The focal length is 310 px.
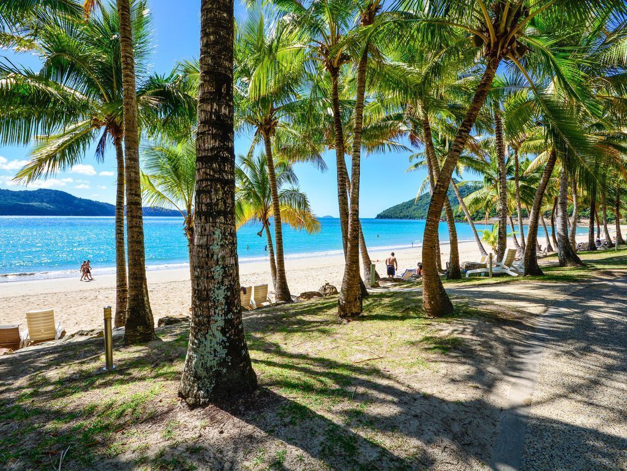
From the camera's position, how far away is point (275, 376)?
12.2ft

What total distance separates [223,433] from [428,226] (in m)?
5.01

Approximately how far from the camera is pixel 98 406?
3166 mm

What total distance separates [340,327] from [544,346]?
10.6ft

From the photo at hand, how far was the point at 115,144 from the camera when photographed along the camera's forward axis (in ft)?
24.6

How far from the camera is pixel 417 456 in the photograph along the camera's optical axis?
2486 millimetres

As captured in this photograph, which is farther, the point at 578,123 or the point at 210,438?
the point at 578,123

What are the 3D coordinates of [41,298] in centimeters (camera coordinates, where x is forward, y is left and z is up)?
(1590, 1396, -323)

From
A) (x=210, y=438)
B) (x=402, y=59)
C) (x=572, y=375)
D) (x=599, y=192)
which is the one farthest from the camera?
(x=402, y=59)

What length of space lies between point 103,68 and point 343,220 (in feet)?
22.8

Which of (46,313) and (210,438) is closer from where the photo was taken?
(210,438)

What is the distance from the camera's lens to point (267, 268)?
2866 centimetres

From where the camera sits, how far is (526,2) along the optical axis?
18.9 feet

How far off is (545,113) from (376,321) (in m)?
5.60

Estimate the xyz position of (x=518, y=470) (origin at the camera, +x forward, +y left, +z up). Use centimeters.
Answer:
(237, -157, -180)

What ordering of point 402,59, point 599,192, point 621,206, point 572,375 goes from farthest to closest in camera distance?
point 621,206 → point 402,59 → point 599,192 → point 572,375

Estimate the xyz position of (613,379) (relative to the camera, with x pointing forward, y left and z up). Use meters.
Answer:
(3.66, -3.55, -1.70)

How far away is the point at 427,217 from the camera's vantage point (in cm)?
643

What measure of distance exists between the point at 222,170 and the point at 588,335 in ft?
20.1

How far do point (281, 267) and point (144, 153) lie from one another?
6.27 metres

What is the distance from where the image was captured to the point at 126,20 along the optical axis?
5305 millimetres

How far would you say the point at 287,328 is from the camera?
613cm

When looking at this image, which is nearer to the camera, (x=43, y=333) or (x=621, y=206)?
(x=43, y=333)
